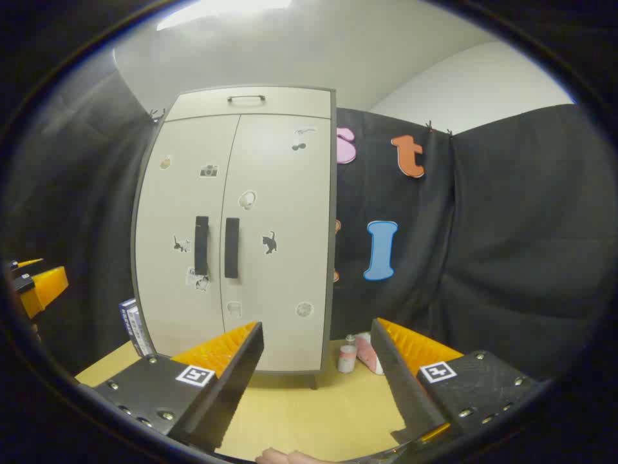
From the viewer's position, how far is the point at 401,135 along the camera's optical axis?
0.95 meters

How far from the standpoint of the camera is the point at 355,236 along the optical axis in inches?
36.10

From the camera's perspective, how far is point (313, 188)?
500 millimetres

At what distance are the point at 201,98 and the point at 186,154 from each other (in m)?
0.24

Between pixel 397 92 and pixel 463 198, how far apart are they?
167.7 centimetres

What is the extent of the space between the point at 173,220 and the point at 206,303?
0.824 ft

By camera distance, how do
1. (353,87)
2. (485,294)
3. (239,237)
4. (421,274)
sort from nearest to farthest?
(239,237), (485,294), (421,274), (353,87)

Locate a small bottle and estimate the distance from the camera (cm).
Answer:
[348,358], 62.8 cm

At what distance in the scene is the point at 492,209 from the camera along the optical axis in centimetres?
70.3

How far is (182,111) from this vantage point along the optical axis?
0.45 m

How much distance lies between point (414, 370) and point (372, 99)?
276.4 cm

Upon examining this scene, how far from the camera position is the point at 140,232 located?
417mm

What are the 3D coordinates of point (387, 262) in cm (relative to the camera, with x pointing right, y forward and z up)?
(37.9, 93.5, -16.6)

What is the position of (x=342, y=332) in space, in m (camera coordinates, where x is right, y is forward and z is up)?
(0.167, 0.941, -0.583)

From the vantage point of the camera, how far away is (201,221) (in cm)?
42.0

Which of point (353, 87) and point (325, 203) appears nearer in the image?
point (325, 203)

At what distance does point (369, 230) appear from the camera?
92.3cm

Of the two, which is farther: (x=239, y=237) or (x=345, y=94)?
(x=345, y=94)
